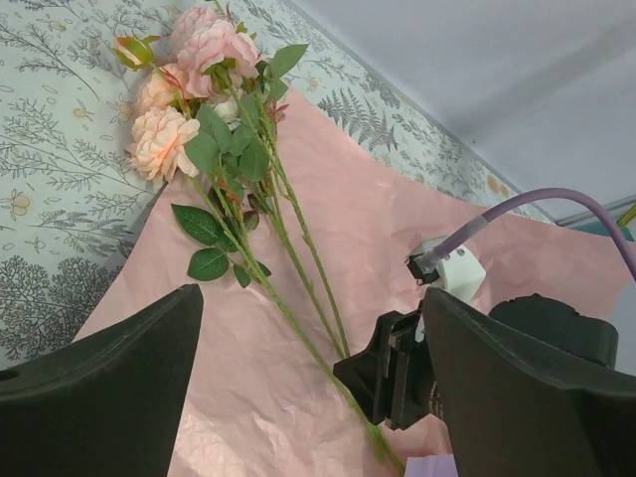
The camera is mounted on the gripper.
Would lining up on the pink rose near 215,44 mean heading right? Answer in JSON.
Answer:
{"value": false}
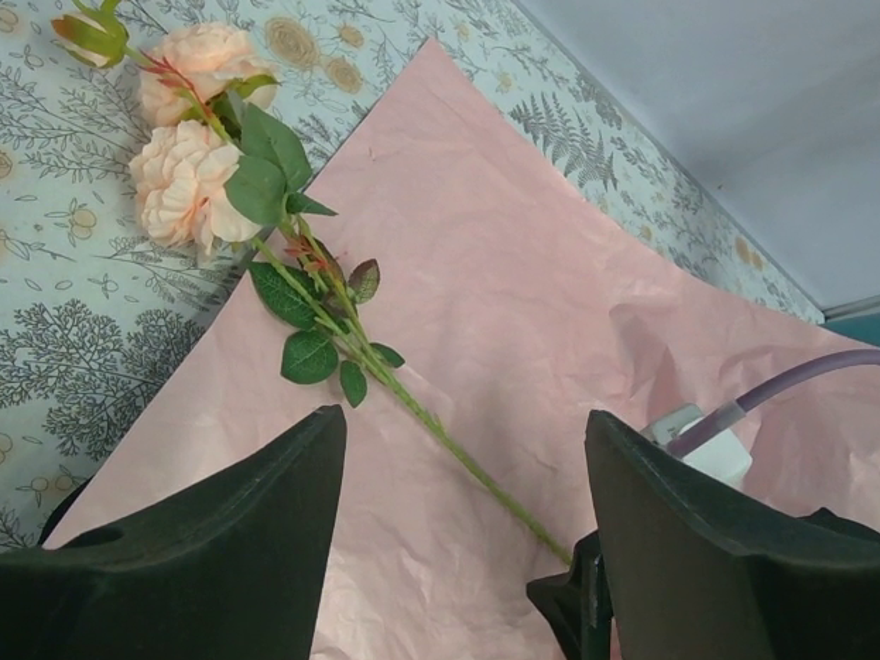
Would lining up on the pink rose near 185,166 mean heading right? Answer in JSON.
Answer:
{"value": false}
